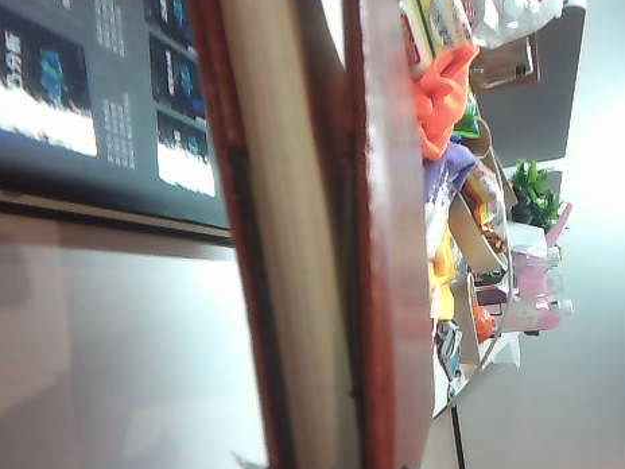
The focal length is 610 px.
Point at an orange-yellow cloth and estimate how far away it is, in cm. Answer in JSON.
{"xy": [442, 86], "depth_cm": 87.0}
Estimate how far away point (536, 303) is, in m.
1.480
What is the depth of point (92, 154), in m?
0.226
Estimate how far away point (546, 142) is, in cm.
203.8
